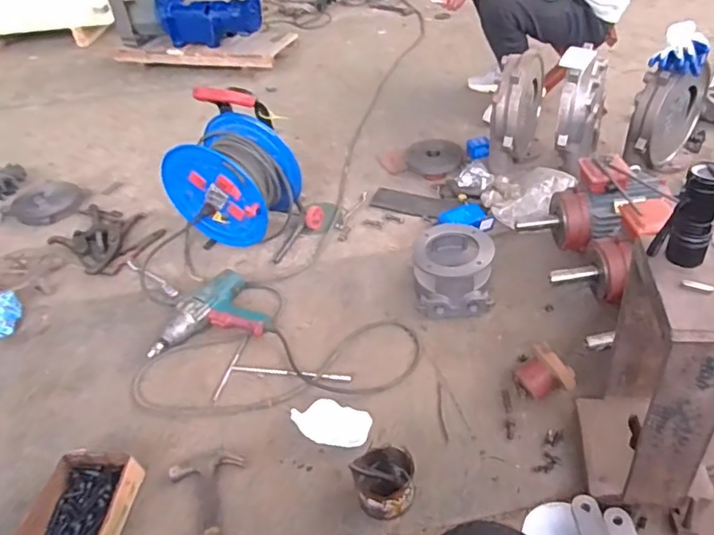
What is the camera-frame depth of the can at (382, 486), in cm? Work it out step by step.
Opposite edges: (383, 445), (383, 520)
Actual size parallel to the image plane ≈ 12.9 cm
Size in pixels = 520 - 445 = 75 px
Focal length ≈ 560 px
Distance = focal length * actual size / size in pixels = 560 * 12.9 / 75 = 96.3 cm
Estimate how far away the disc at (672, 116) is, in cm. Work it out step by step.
Opposite edges: (709, 65), (628, 163)
Actual size parallel to the image plane ≈ 37.0 cm
Size in pixels = sqrt((709 - 628)^2 + (163 - 65)^2) = 127 px
Distance = focal length * actual size / size in pixels = 560 * 37.0 / 127 = 163.1 cm
